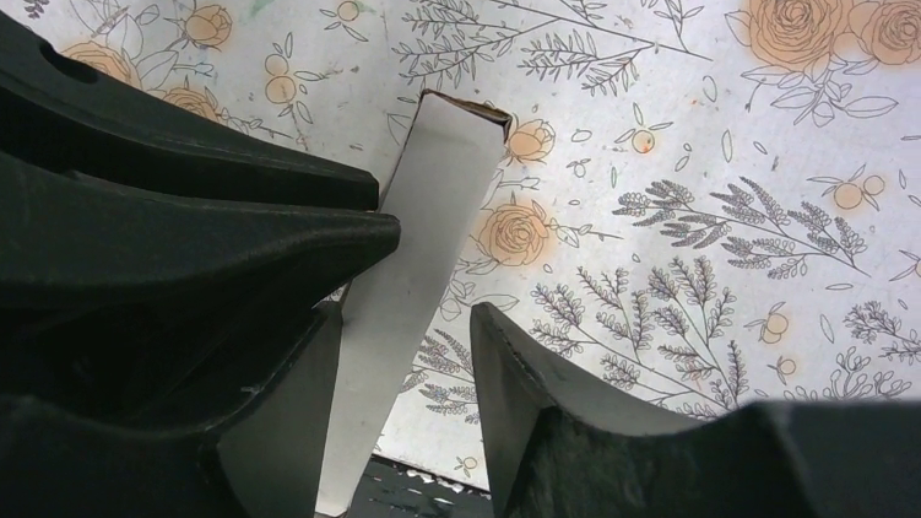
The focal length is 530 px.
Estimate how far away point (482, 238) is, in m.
0.23
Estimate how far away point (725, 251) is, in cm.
22.5
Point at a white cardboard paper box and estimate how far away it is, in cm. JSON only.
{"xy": [456, 136], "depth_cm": 14.1}
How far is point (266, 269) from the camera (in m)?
0.11
